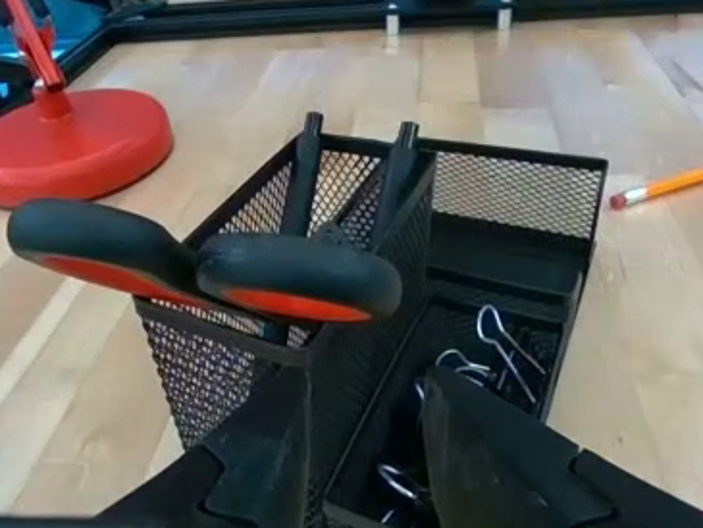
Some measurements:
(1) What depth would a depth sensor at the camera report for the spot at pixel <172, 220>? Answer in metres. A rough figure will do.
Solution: 0.37 metres.
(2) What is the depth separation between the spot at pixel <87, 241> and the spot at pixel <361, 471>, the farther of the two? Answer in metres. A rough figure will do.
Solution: 0.10 metres.
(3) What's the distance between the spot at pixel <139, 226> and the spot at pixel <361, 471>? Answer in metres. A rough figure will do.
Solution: 0.13 metres.
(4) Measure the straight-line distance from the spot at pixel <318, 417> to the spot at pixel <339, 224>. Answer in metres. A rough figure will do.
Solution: 0.09 metres.
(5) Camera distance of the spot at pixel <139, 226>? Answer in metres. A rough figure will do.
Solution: 0.10 metres.
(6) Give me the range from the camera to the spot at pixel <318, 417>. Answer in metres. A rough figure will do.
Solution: 0.16 metres.
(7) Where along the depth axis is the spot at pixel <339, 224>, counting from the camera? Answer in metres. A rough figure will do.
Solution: 0.24 metres.
